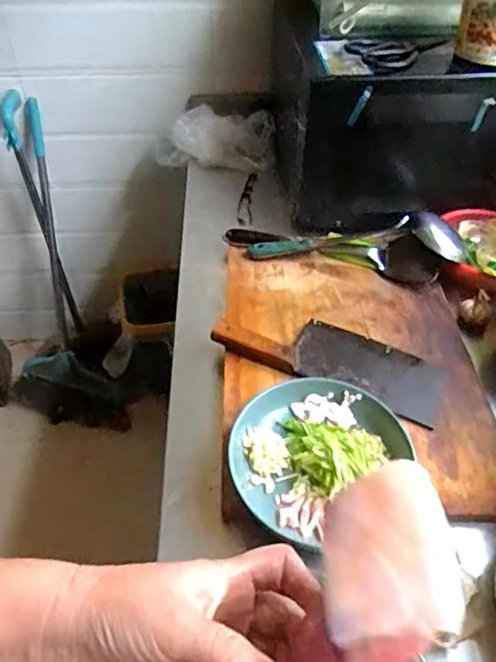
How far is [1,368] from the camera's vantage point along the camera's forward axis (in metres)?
1.678

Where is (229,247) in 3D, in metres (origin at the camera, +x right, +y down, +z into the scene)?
(-0.030, -0.135, 0.851)

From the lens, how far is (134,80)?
109.6 cm

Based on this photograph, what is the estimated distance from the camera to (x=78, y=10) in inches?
37.32

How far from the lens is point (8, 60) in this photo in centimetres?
102.2

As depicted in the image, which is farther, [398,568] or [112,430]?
[112,430]

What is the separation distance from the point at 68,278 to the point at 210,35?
0.766 meters

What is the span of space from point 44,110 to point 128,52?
23.1cm

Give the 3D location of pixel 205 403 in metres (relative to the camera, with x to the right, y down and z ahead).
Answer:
(-0.052, 0.087, 0.673)

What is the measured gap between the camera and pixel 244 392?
66.3 cm

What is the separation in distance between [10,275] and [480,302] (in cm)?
124.8

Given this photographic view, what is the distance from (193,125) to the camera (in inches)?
40.11

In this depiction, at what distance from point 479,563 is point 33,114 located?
1097 millimetres

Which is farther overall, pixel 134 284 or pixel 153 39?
pixel 134 284

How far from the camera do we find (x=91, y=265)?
1475 millimetres

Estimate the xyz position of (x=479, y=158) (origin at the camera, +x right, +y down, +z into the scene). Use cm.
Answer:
(36.7, -27.4, 83.2)

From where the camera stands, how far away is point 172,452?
0.640m

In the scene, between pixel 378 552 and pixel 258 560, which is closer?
pixel 378 552

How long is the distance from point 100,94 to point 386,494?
1105 mm

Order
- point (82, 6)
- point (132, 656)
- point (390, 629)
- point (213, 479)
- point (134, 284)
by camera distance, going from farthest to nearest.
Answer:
point (134, 284)
point (82, 6)
point (213, 479)
point (132, 656)
point (390, 629)

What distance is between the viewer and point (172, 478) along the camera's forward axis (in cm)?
61.7

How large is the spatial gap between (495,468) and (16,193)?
3.941ft

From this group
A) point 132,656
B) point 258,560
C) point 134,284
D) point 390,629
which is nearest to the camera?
point 390,629
